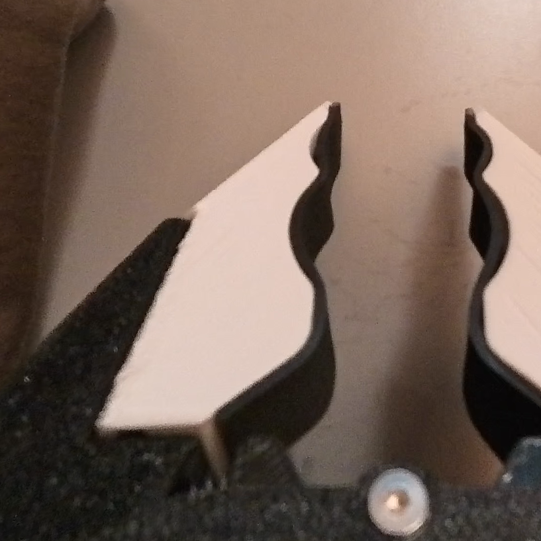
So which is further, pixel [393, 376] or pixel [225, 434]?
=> pixel [393, 376]
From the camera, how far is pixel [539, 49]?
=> 15.1 cm
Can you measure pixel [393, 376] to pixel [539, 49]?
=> 11.4 cm
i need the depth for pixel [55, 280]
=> 17.2 cm
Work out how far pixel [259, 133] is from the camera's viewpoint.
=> 16.6 cm
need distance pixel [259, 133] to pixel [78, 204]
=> 5.5 cm
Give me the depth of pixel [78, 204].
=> 17.4 cm
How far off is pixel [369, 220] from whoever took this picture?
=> 15.7 cm
